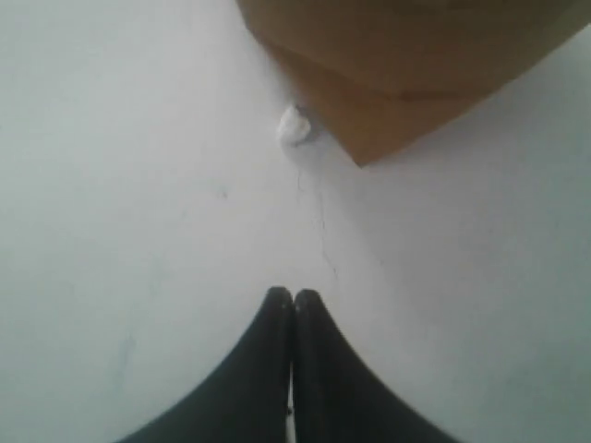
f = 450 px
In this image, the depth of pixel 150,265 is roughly 283 millimetres.
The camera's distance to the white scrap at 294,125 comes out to 290 millimetres.
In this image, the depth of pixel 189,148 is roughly 296 millimetres.
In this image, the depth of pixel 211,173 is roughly 294 millimetres.
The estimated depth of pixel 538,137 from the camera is 309 millimetres.
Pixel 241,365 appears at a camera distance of 81 millimetres.
